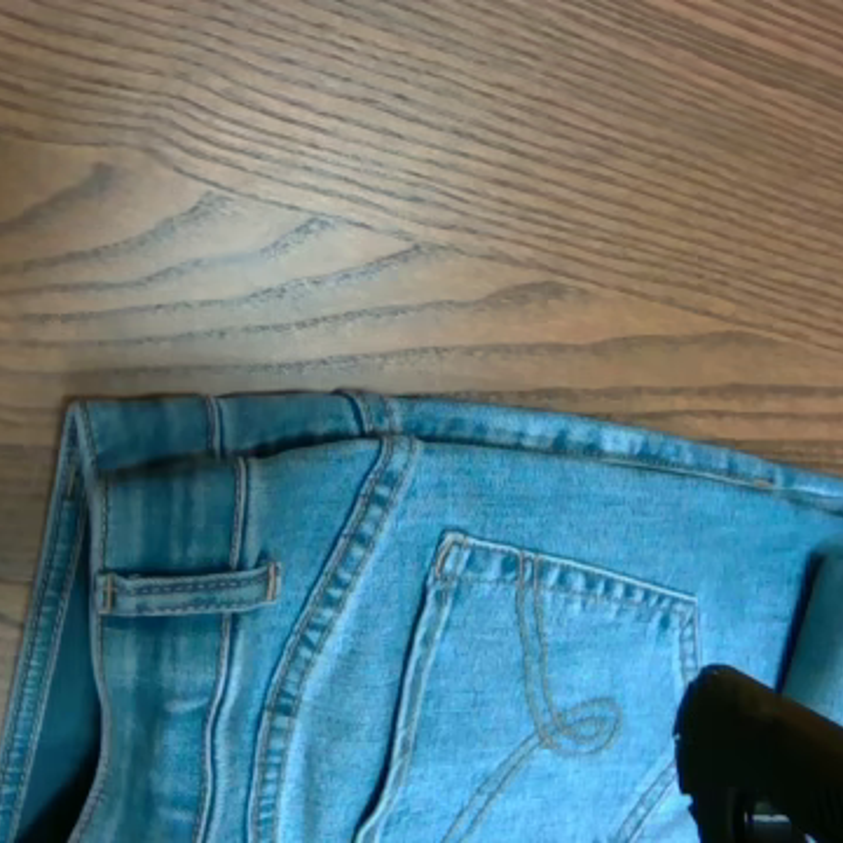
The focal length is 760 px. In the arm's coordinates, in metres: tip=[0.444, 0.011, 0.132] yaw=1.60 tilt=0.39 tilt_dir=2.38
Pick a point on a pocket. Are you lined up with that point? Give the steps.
Pocket: at (553, 642)
Where the gripper would land: (206, 483)
Error right in the image ≈ 0.118 m
Error up in the image ≈ -0.068 m
Image right, in the arm's axes = (cos(yaw), sin(yaw)) = (cos(1.60), sin(1.60)) = (-0.029, 1.000)
Image up, in the arm's axes = (-sin(yaw), cos(yaw)) = (-1.000, -0.029)
Move = error right × image right + error up × image up = 0.118 × (-0.029, 1.000) + (-0.068) × (-1.000, -0.029) = (0.065, 0.120) m
New position = tip + move = (0.444, 0.011) + (0.065, 0.120) = (0.509, 0.131) m
Distance to move = √(0.065² + 0.120²) = 0.136 m
Lined up (within 0.02 m)? 0.136 ≥ 0.02, so no
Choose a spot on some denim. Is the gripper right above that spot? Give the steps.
Denim: at (394, 598)
Where the gripper would land: (206, 483)
Error right in the image ≈ 0.057 m
Error up in the image ≈ -0.043 m
Image right, in the arm's axes = (cos(yaw), sin(yaw)) = (cos(1.60), sin(1.60)) = (-0.029, 1.000)
Image up, in the arm's axes = (-sin(yaw), cos(yaw)) = (-1.000, -0.029)
Move = error right × image right + error up × image up = 0.057 × (-0.029, 1.000) + (-0.043) × (-1.000, -0.029) = (0.041, 0.058) m
New position = tip + move = (0.444, 0.011) + (0.041, 0.058) = (0.485, 0.069) m
Distance to move = √(0.041² + 0.058²) = 0.071 m
Lined up (within 0.02 m)? 0.071 ≥ 0.02, so no
